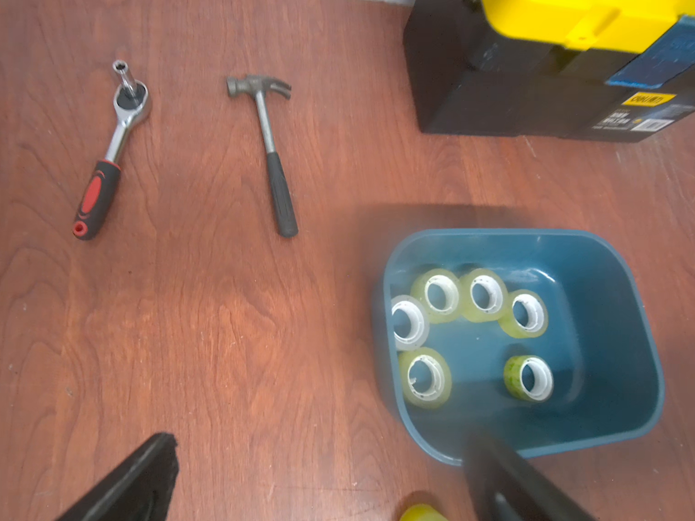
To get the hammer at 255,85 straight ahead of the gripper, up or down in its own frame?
up
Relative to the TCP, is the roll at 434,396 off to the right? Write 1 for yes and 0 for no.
1
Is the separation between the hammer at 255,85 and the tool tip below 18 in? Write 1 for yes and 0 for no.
1
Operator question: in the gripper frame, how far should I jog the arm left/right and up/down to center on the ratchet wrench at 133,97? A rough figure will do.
left by 18 cm, up by 9 cm
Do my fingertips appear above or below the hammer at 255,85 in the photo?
below
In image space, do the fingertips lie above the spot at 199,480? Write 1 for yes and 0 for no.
1
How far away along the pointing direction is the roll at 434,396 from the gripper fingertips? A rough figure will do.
13 cm
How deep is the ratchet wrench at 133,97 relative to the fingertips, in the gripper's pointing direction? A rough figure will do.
27 cm
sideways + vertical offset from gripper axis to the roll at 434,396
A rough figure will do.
right by 10 cm, down by 13 cm
